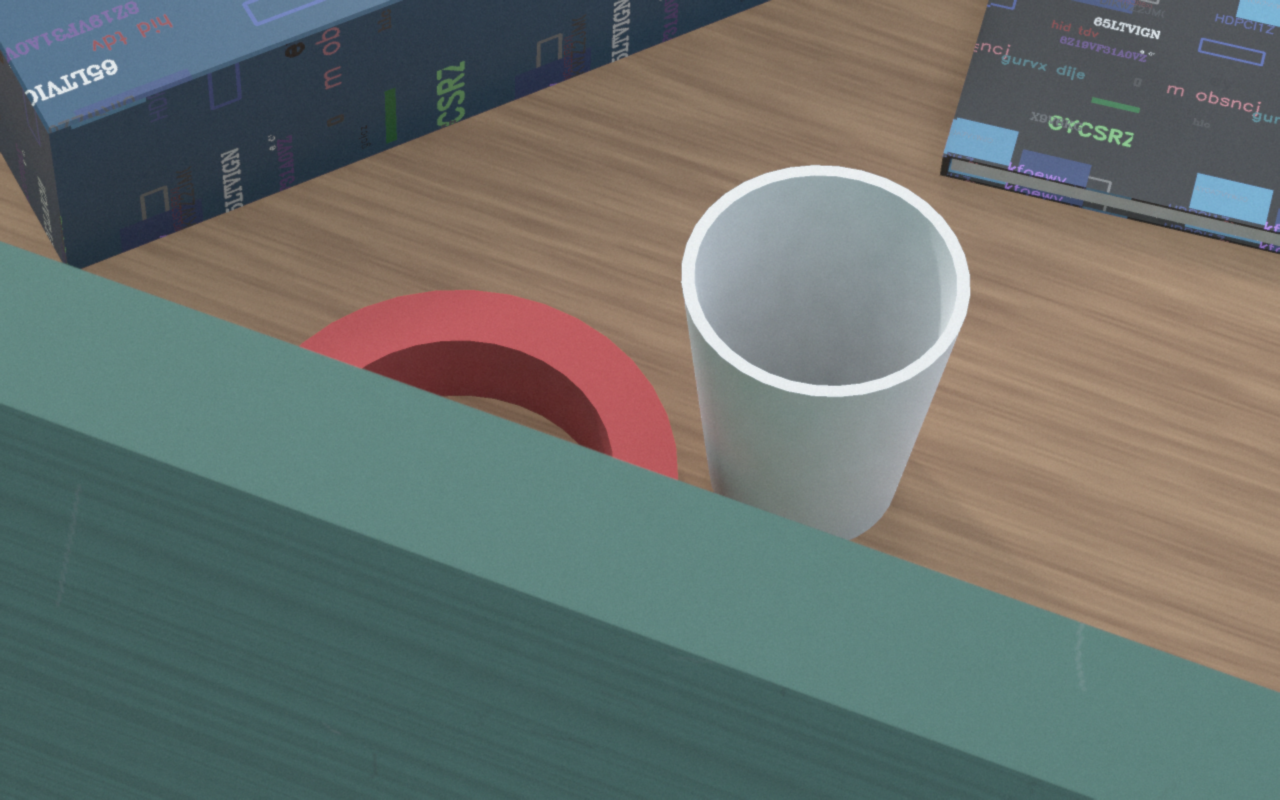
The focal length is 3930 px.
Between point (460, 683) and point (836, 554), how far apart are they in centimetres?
4.7

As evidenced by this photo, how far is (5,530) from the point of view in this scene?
1.493ft

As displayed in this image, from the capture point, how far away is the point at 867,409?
91.5 cm

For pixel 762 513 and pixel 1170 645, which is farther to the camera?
pixel 1170 645

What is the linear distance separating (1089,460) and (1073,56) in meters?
0.126

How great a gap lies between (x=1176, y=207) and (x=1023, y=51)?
0.064 meters

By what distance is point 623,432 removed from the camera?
96.7cm

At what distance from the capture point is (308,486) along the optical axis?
1.403 feet

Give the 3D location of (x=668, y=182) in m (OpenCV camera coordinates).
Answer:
(0.008, -0.058, 1.044)

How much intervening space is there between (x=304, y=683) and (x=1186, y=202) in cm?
61.2

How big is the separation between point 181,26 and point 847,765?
0.601 m

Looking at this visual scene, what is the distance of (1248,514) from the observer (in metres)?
0.988

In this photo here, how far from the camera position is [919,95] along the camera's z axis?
1.064m

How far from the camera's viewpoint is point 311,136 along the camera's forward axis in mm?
1025

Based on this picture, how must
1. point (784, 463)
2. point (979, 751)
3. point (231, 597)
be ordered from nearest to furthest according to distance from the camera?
point (979, 751), point (231, 597), point (784, 463)

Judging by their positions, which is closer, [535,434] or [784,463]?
[535,434]

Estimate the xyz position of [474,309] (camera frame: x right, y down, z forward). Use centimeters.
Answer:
(-4.2, -2.3, 98.7)

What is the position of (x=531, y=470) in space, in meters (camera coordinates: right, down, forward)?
(-0.012, 0.008, 0.430)

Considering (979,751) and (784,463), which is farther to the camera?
(784,463)

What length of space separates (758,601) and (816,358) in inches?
22.51

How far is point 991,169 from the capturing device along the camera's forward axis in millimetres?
1043

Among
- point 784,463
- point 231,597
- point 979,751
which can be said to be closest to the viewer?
point 979,751

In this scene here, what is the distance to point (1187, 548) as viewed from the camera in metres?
0.982
